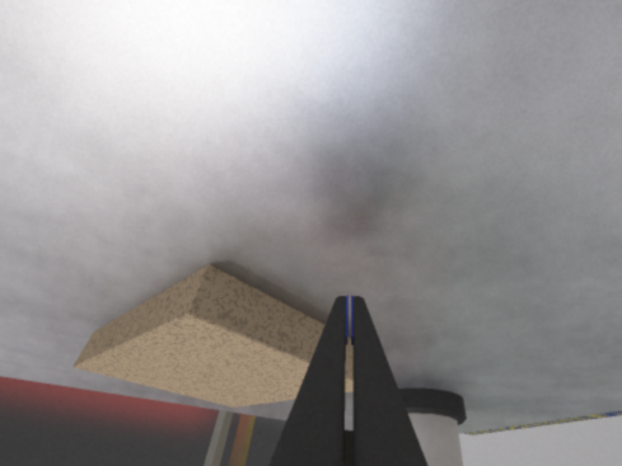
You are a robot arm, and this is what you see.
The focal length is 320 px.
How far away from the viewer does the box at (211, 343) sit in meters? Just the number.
0.178
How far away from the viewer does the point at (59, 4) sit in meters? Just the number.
0.081
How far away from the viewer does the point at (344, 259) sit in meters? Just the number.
0.148
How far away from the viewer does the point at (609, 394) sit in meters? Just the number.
0.258
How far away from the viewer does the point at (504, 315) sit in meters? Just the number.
0.171
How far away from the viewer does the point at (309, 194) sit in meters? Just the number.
0.118
